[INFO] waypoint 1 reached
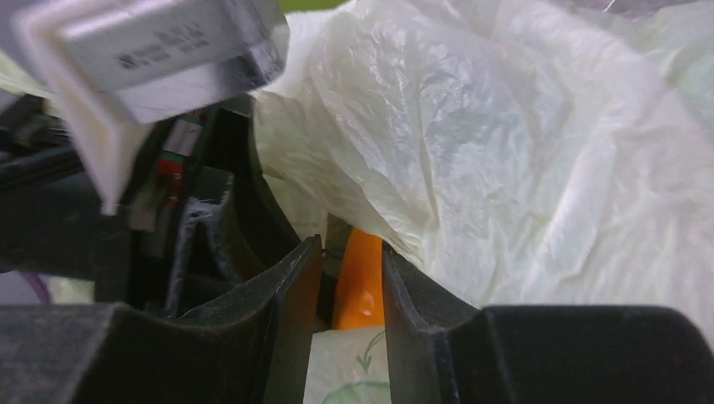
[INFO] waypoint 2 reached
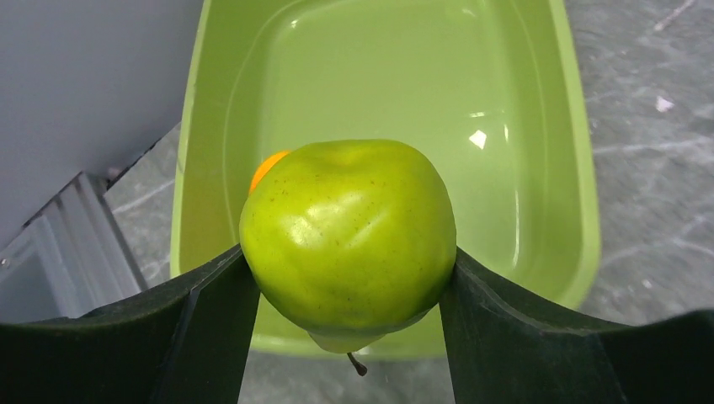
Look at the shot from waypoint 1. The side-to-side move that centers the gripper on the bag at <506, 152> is 3 inches right.
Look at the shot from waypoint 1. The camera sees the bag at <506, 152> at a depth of 7 inches.
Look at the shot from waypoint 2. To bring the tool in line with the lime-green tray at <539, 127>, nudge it right.
